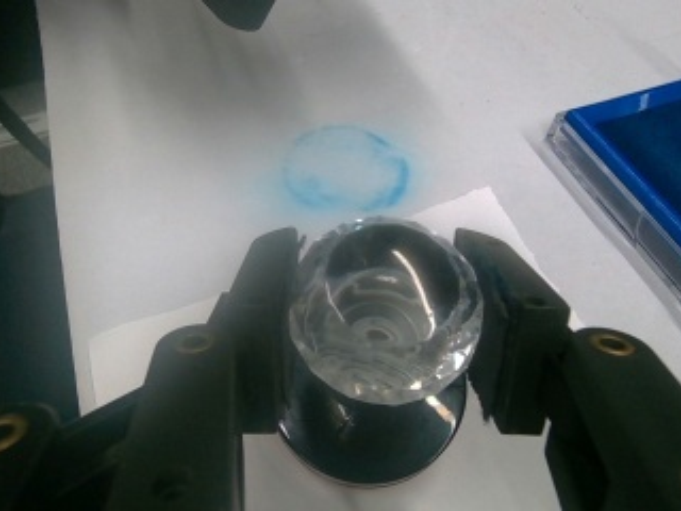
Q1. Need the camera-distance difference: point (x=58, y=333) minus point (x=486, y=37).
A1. -6 centimeters

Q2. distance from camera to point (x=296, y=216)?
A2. 17 centimeters

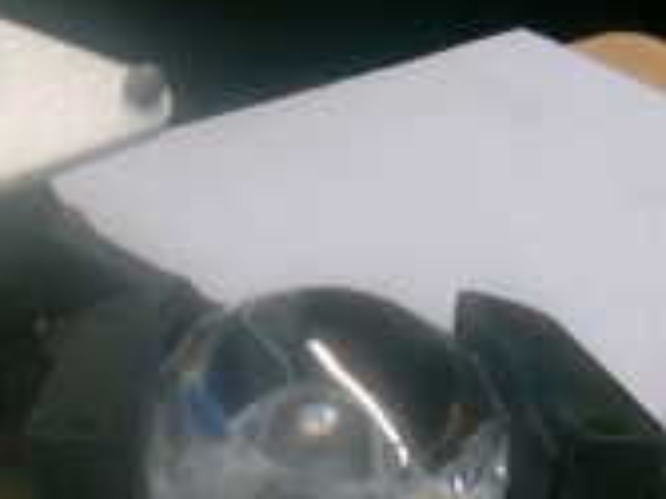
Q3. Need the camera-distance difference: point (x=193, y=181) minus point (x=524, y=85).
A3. -9 centimeters

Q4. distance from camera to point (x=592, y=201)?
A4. 43 centimeters

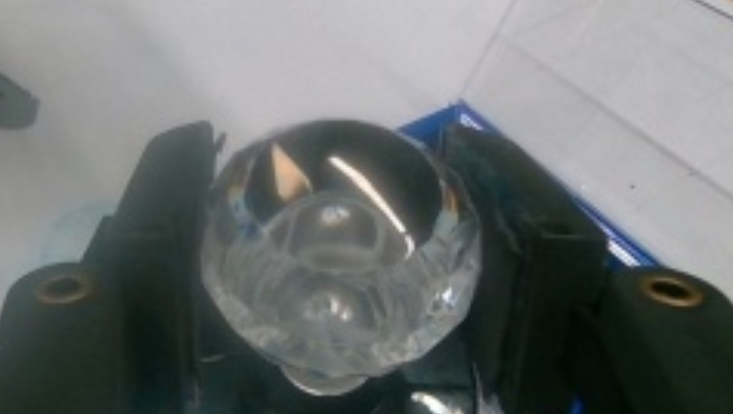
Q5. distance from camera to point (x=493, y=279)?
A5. 9 centimeters

